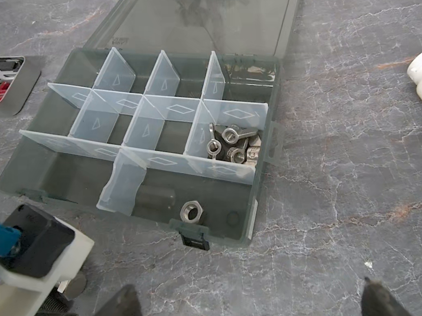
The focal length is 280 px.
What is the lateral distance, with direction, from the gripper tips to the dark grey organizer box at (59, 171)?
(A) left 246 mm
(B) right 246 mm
(A)
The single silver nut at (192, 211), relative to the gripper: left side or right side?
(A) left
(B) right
(A)
